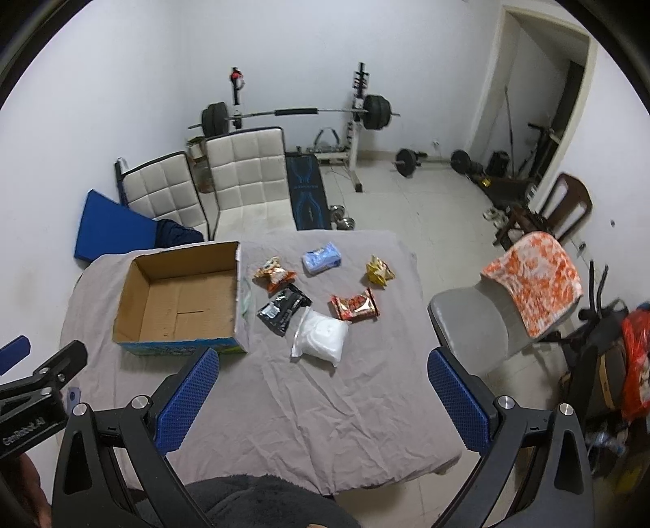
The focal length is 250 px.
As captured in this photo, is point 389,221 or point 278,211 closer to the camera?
point 278,211

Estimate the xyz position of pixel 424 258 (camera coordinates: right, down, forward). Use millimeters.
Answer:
(716, -118, 1690)

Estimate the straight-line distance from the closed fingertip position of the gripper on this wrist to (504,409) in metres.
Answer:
0.093

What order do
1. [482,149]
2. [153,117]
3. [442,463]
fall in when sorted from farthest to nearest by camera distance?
[482,149] → [153,117] → [442,463]

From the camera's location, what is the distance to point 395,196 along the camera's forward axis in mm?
2074

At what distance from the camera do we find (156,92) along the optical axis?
1038mm

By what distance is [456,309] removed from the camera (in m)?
0.981

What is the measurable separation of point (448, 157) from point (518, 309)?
2251mm

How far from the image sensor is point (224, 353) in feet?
1.806

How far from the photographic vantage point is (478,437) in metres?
0.067

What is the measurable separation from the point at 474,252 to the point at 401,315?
1525 millimetres

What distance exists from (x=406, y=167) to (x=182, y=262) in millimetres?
2189

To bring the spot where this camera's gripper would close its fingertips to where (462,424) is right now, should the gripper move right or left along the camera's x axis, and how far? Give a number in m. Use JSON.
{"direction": "right", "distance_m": 0.057}

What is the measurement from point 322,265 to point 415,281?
0.900 feet

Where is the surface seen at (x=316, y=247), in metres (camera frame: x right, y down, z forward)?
(-0.021, -0.082, 0.747)

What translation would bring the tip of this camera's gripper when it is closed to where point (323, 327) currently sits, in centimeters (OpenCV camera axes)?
(-0.3, 8.3, 43.4)

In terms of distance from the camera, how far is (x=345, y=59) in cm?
146.6

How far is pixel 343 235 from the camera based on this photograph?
0.781 metres

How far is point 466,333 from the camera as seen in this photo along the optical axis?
917mm

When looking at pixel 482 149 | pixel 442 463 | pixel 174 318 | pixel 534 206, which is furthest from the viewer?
pixel 482 149

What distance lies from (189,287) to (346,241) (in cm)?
49.2

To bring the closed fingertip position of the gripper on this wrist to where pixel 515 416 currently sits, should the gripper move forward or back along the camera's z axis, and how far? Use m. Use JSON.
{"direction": "back", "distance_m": 0.069}

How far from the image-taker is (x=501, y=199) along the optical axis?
6.769ft

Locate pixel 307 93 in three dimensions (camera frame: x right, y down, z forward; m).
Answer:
(-0.139, -1.533, 1.717)

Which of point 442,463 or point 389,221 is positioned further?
point 389,221

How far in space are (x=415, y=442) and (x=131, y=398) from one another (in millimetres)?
711

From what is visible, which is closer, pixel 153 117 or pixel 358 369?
pixel 358 369
